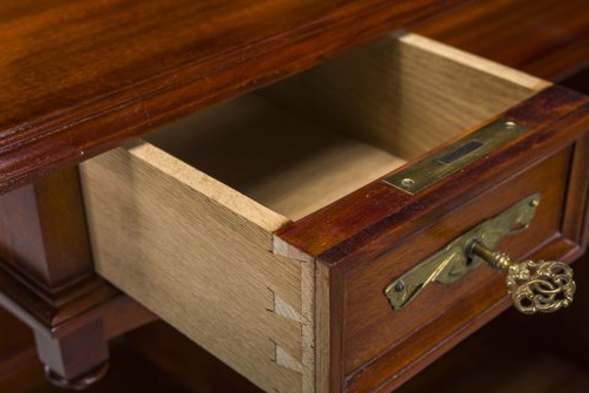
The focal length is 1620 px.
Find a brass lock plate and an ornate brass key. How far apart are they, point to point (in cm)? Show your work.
Brass lock plate: pixel (459, 253), depth ~ 74.1 cm
Ornate brass key: pixel (532, 280), depth ~ 71.6 cm
Difference across the image ~ 3.2 cm
Depth difference = 74.1 - 71.6 = 2.5 cm
Total distance = sqrt(difference across the image**2 + depth difference**2) = sqrt(3.2**2 + 2.5**2) = 4.1 cm
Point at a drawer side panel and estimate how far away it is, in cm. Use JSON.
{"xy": [205, 266], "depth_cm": 71.7}
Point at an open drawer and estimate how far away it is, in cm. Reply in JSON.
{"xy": [329, 217], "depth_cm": 68.7}
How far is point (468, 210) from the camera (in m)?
0.729
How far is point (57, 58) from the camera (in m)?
0.746
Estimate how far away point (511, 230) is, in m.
0.772
